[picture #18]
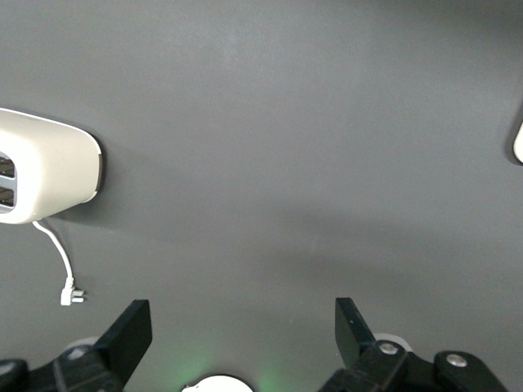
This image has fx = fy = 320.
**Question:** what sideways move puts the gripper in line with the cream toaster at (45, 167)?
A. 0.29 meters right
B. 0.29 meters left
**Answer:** B

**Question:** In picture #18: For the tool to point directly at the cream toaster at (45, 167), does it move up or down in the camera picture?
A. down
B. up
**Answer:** B

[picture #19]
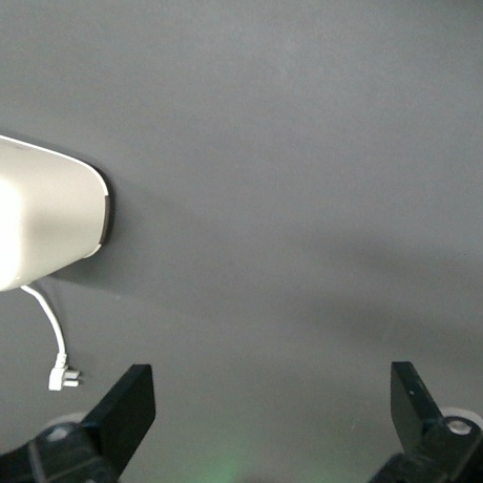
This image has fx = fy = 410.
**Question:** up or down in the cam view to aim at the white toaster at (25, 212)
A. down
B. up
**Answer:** B

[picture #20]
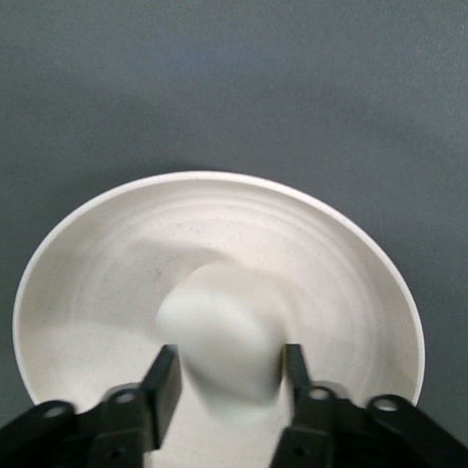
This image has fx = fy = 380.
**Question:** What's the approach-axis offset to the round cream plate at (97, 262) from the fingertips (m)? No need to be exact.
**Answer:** 0.02 meters

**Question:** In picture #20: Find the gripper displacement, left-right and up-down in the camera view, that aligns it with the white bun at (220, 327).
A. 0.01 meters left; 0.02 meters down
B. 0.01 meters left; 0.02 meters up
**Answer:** B

